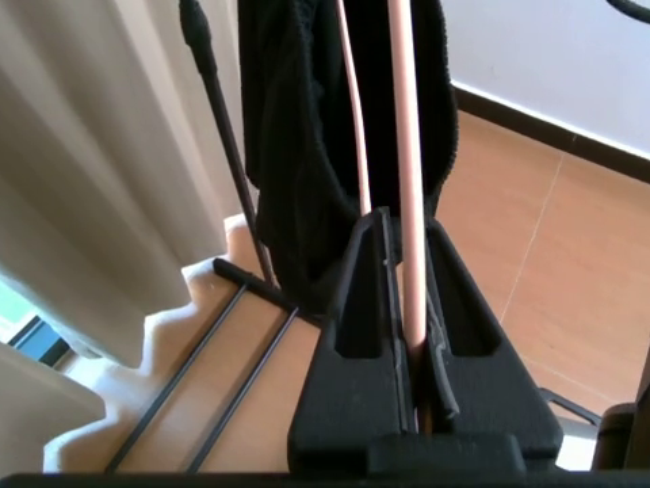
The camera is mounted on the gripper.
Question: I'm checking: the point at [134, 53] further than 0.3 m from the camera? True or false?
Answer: True.

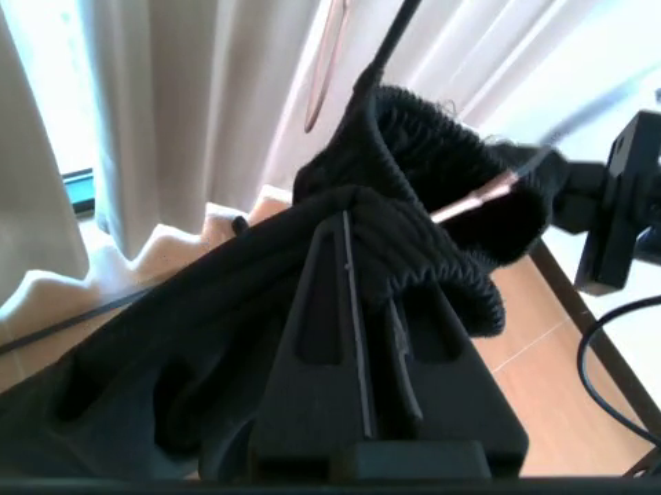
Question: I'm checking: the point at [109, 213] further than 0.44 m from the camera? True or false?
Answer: True.

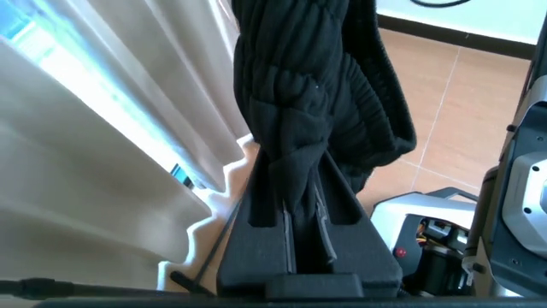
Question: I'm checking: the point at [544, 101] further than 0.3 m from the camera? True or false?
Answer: True.

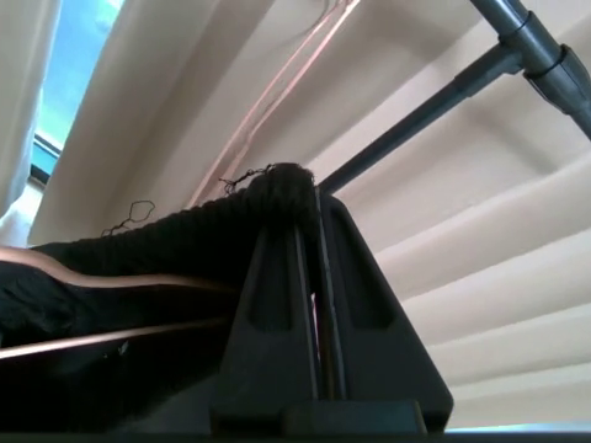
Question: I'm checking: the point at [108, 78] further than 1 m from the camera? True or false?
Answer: False.

